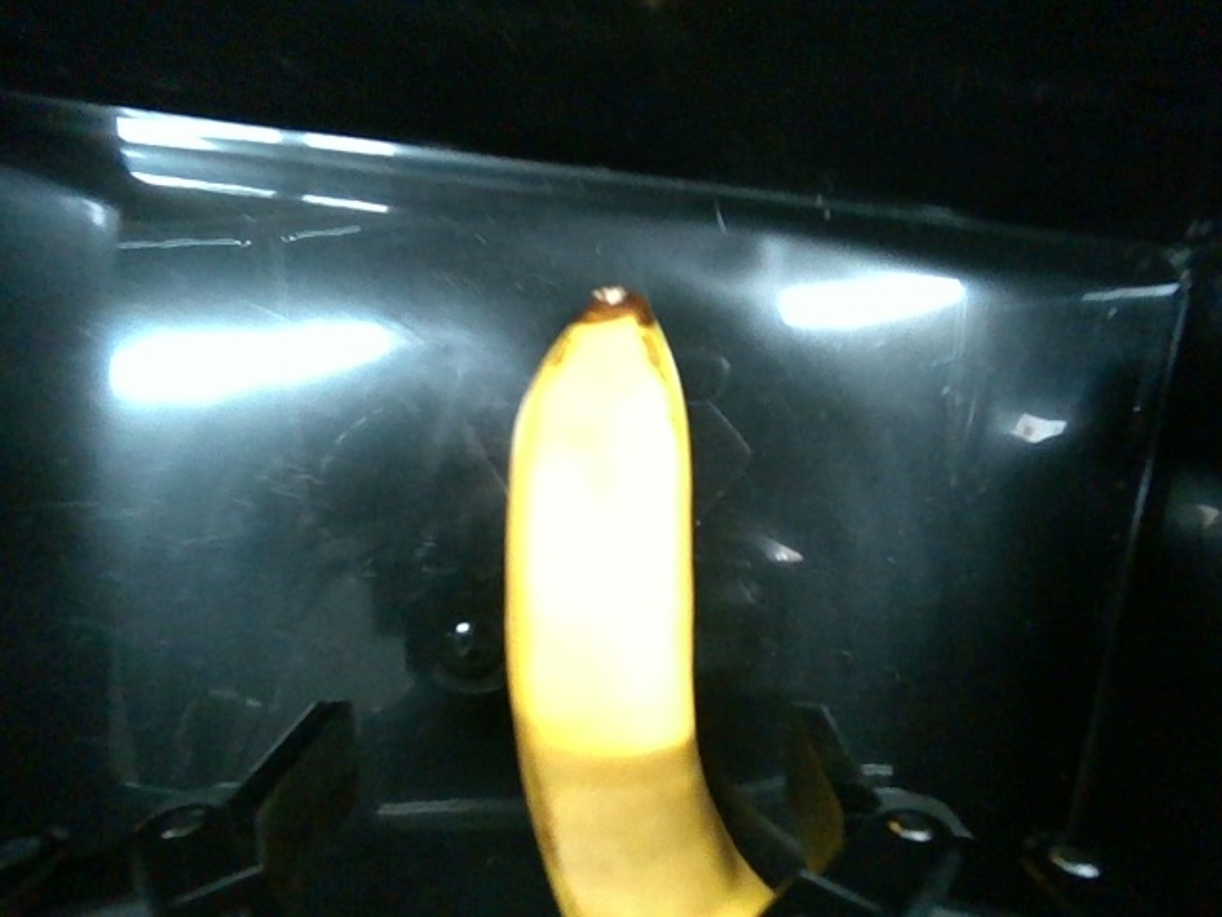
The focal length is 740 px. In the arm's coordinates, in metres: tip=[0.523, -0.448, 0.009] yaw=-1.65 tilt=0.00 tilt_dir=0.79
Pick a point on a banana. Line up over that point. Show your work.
Banana: pixel (600, 633)
Spot straight below the gripper: (570, 746)
Error right in the picture ≈ 0.008 m
Error up in the picture ≈ 0.035 m
Picture right, in the arm's axes = (cos(yaw), sin(yaw)) = (cos(-1.65), sin(-1.65)) = (-0.079, -0.997)
Picture up, in the arm's axes = (-sin(yaw), cos(yaw)) = (0.997, -0.079)
Move = error right × picture right + error up × picture up = 0.008 × (-0.079, -0.997) + 0.035 × (0.997, -0.079) = (0.034, -0.011) m
New position = tip + move = (0.523, -0.448) + (0.034, -0.011) = (0.557, -0.459) m
Length of the move = √(0.034² + (-0.011)²) = 0.036 m
Lined up already (within 0.02 m)? 0.036 ≥ 0.02, so no
